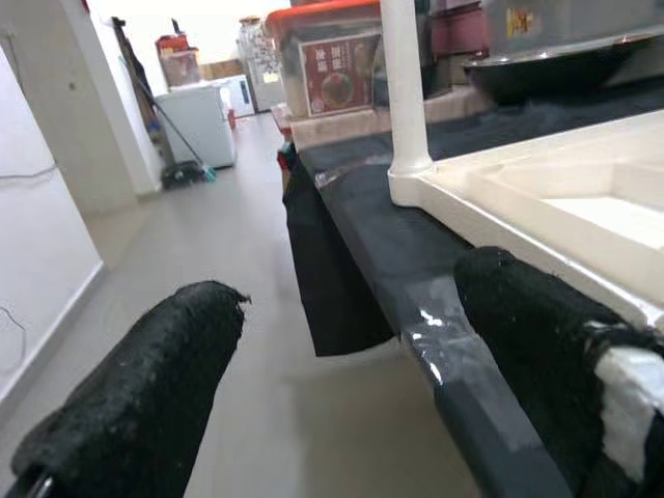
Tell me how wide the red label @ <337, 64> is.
Best guess: 18.6 centimeters.
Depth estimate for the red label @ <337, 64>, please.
Estimated at 116.3 centimeters.
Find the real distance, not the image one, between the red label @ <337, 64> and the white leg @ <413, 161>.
About 82.5 centimeters.
